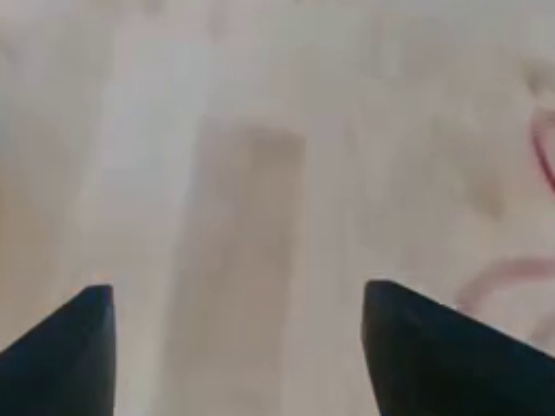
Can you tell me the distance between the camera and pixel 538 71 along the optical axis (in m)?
0.376

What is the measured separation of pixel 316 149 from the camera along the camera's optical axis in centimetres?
32.2

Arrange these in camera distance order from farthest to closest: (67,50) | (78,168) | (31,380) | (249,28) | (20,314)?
(249,28) → (67,50) → (78,168) → (20,314) → (31,380)

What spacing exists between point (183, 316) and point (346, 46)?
0.166m

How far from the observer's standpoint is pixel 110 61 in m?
0.318

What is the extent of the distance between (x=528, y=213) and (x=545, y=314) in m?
0.047

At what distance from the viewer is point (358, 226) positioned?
1.010 feet

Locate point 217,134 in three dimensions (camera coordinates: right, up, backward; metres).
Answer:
(-0.028, 0.034, -0.313)

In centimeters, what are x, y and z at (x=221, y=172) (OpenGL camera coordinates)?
(-2.5, 1.6, -30.4)

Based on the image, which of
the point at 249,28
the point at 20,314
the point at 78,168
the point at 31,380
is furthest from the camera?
the point at 249,28

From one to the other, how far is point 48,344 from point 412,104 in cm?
28.9

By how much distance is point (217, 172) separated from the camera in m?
0.304

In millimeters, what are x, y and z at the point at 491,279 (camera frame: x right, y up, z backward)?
(89, -30, -311)

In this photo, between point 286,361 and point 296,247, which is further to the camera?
point 296,247

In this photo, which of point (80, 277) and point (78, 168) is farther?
point (78, 168)

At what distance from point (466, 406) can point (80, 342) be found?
0.044 m

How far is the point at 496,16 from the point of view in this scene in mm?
388

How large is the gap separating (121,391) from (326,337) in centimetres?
8.3

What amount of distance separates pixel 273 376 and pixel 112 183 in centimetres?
10.3

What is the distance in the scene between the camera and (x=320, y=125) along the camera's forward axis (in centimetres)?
32.8

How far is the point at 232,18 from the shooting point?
1.139 feet

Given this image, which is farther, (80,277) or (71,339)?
(80,277)

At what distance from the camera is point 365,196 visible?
31.6cm
